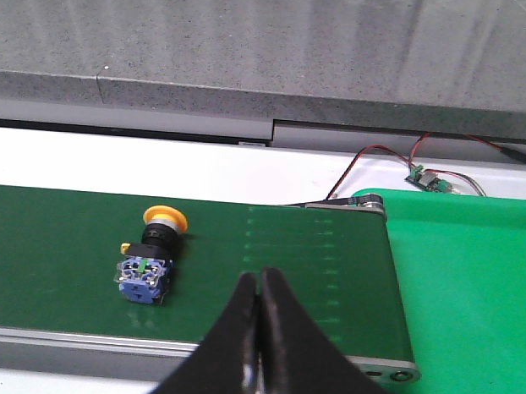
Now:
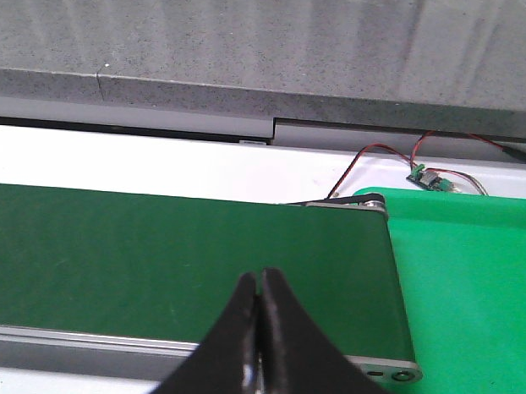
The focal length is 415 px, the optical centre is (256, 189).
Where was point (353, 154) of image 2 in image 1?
[352, 155]
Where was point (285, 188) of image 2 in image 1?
[284, 189]
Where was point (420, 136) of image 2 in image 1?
[419, 137]
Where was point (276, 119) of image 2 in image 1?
[275, 121]
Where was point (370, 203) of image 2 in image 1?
[369, 204]
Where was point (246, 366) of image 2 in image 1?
on the gripper
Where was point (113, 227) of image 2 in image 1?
[113, 229]
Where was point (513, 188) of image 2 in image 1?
[512, 188]
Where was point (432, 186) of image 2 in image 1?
[431, 187]
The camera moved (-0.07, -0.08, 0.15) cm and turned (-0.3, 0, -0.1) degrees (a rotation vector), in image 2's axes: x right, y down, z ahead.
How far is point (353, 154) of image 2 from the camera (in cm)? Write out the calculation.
Same point in image 1: (352, 155)
Lens distortion: small
With the camera's turn undone = (352, 155) rotated by (0.3, 0, 0.1) degrees = (352, 153)
Shift in x = 352 − 353 = -1 px, too small to triangulate
Estimated depth ≈ 58.4 cm
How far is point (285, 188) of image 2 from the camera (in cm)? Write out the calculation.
Same point in image 1: (284, 189)
Lens distortion: small
With the camera's turn undone = (284, 189) rotated by (0.3, 0, 0.1) degrees = (284, 187)
Shift in x = 284 − 285 = -1 px, too small to triangulate
Estimated depth ≈ 52.7 cm
